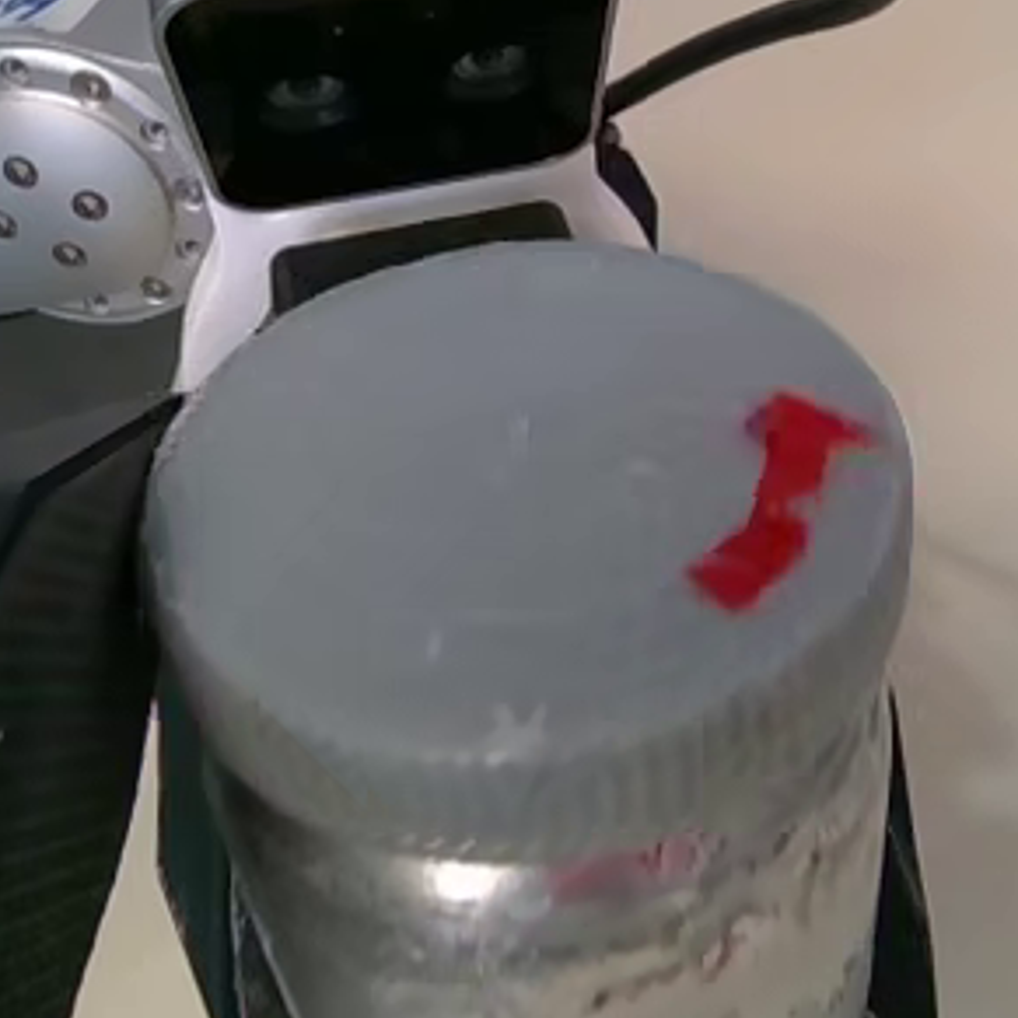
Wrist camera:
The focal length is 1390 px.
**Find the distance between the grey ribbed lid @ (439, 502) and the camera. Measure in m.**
0.077 meters

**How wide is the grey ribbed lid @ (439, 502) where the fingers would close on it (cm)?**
4.2 centimeters

